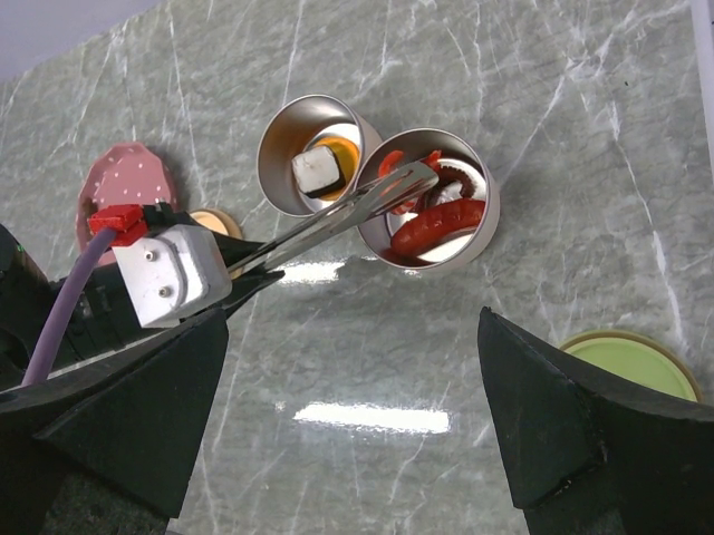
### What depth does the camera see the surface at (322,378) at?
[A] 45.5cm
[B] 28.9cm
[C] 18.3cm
[A]

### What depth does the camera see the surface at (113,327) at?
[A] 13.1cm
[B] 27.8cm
[B]

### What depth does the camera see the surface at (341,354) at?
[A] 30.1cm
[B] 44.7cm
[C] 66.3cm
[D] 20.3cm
[B]

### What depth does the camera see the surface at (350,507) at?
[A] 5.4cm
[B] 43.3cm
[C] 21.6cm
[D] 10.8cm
[B]

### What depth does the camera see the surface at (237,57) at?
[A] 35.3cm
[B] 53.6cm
[B]

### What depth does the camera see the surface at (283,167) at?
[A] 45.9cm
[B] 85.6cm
[A]

